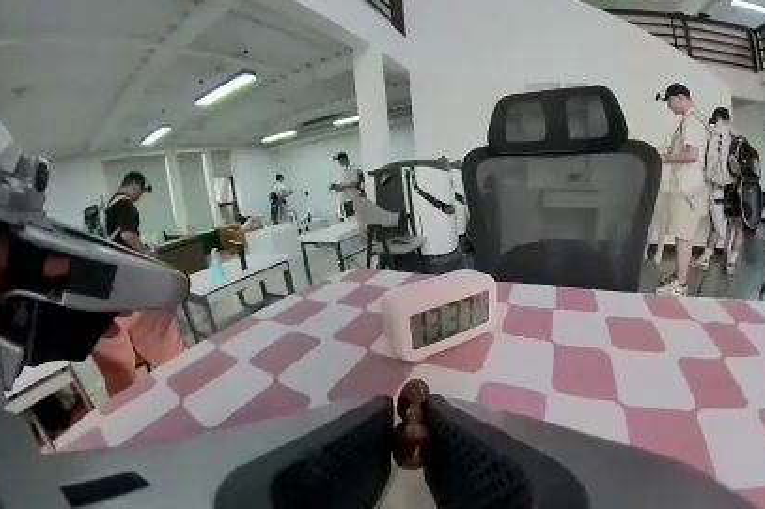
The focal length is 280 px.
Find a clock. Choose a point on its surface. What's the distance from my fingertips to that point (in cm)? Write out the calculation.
Where the fingertips would meet: at (390, 388), depth ≈ 10.7 cm
Clock: at (433, 314), depth ≈ 31.1 cm
Forward = object depth − fingertip depth = 31.1 − 10.7 = 20.4 cm
Right of the fingertips ≈ 3.5 cm
Down from the fingertips ≈ 1.3 cm
Total distance = √(forward² + right² + down²) = √(20.4² + 3.5² + 1.3²) = 20.7 cm
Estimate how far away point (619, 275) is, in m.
0.637
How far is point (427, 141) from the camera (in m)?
3.665
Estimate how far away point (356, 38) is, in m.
2.458
